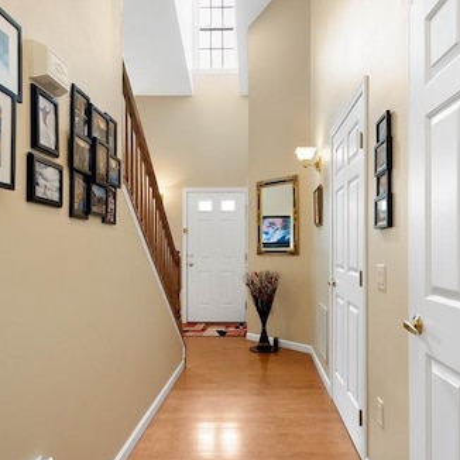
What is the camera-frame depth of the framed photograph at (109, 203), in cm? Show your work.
Edge pixels: (113, 187), (109, 224)
Actual size across the view ≈ 18.8 cm
Size in pixels = sqrt((113 - 109)^2 + (224 - 187)^2) = 37 px
Focal length ≈ 430 px
Depth = focal length * actual size / size in pixels = 430 * 18.8 / 37 = 218.5 cm
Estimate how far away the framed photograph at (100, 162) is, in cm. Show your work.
Edge pixels: (100, 141), (101, 185)
Actual size across the view ≈ 20.5 cm
Size in pixels = sqrt((101 - 100)^2 + (185 - 141)^2) = 44 px
Depth = focal length * actual size / size in pixels = 430 * 20.5 / 44 = 200.3 cm
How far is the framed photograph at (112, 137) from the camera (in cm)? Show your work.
Edge pixels: (110, 115), (113, 157)
Actual size across the view ≈ 21.6 cm
Size in pixels = sqrt((113 - 110)^2 + (157 - 115)^2) = 42 px
Depth = focal length * actual size / size in pixels = 430 * 21.6 / 42 = 221.1 cm
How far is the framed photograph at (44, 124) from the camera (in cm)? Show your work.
Edge pixels: (32, 82), (56, 157)
Actual size across the view ≈ 27.5 cm
Size in pixels = sqrt((56 - 32)^2 + (157 - 82)^2) = 79 px
Depth = focal length * actual size / size in pixels = 430 * 27.5 / 79 = 149.7 cm
